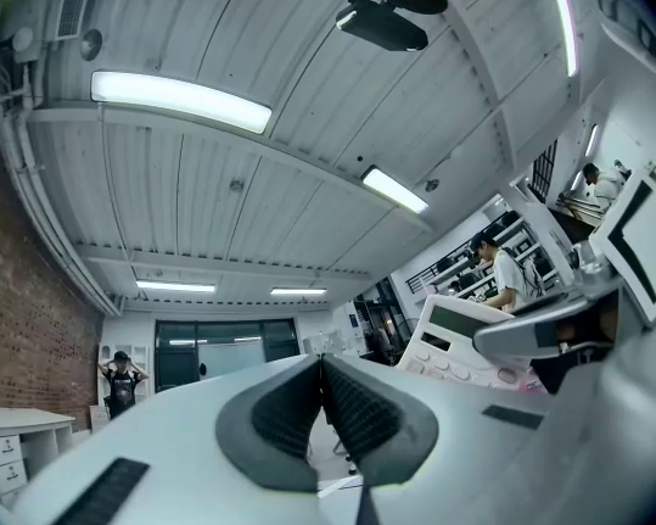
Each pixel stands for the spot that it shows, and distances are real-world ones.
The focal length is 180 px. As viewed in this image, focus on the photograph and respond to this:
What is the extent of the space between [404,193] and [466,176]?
5.056 feet

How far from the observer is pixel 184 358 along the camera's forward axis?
292.9 cm

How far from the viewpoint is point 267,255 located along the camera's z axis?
9.107ft

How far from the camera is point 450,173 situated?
2289 millimetres

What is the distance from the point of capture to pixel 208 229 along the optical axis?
199.9 centimetres

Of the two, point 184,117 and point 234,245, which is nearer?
point 184,117

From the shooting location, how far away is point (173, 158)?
3.914ft

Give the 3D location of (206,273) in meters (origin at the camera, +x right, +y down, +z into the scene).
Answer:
(-2.012, 0.178, 2.679)

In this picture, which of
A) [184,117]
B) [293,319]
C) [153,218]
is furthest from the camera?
[293,319]

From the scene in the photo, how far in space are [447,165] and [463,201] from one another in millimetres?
1196

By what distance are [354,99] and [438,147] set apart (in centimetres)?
127.7

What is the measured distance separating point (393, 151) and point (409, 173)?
0.45 metres

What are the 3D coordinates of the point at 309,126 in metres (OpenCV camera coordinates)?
(-0.146, -1.200, 1.397)

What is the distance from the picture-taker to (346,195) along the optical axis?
2219 millimetres

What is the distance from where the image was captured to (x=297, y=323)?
4.61 meters

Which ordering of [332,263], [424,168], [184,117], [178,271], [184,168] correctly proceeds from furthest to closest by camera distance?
[332,263] → [178,271] → [424,168] → [184,168] → [184,117]

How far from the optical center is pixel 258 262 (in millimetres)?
2870

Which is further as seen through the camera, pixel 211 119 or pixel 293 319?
pixel 293 319

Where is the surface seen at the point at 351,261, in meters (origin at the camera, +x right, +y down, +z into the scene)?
(0.470, -0.025, 3.702)

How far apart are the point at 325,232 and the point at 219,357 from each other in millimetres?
3479

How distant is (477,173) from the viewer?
2396 millimetres

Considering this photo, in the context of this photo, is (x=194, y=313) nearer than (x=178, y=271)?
No

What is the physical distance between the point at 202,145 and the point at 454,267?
357.0 cm
